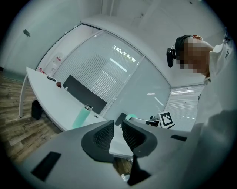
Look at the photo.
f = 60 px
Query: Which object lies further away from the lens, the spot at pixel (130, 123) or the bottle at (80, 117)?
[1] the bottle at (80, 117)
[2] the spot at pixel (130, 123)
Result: 1
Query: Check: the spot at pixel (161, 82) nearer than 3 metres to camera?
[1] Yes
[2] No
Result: 1
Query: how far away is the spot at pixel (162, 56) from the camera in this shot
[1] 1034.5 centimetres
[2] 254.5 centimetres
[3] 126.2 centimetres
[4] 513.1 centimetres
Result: 3
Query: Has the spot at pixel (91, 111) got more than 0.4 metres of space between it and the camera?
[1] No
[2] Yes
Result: 2
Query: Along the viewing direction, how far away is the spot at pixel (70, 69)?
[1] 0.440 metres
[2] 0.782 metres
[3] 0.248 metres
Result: 2
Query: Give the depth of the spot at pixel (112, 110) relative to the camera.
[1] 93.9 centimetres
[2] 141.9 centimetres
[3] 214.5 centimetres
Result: 1
